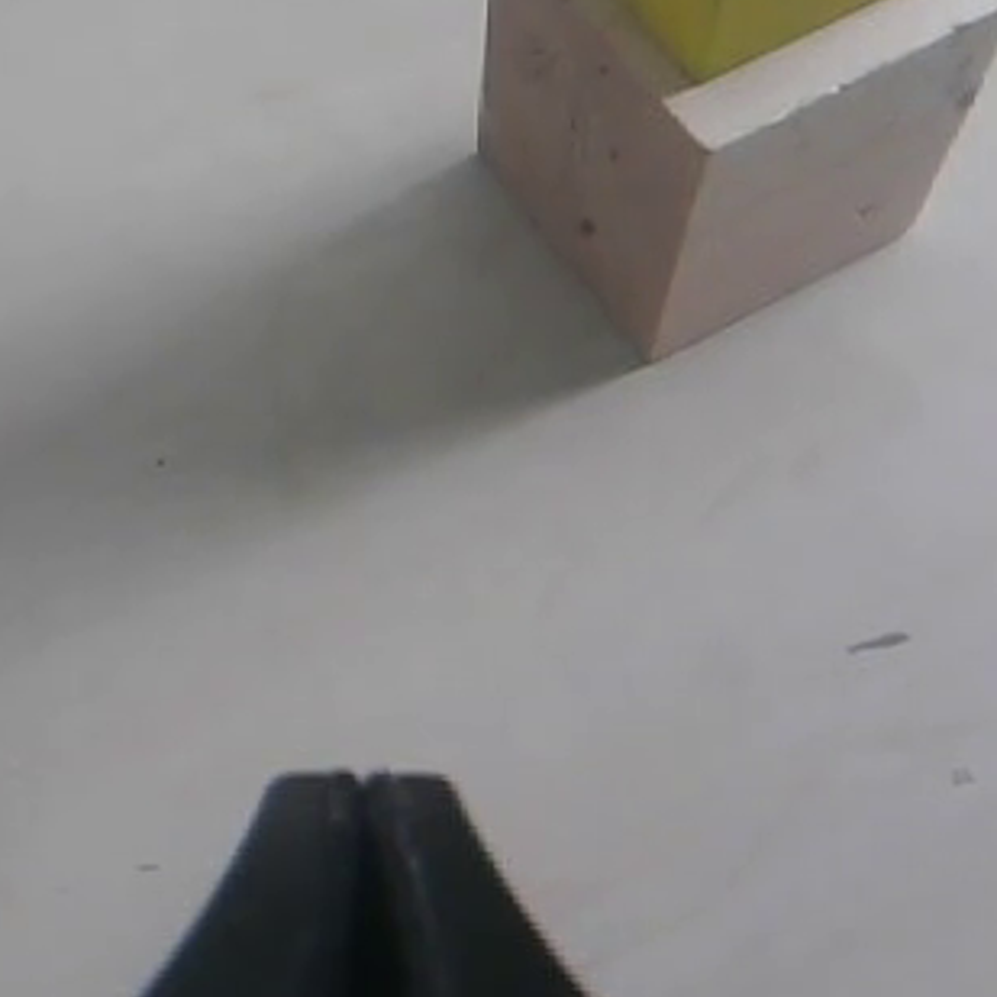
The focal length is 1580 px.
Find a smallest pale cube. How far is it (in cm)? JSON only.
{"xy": [698, 201], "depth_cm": 32.7}
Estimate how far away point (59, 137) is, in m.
0.417
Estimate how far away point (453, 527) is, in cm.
36.0
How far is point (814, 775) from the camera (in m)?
0.331
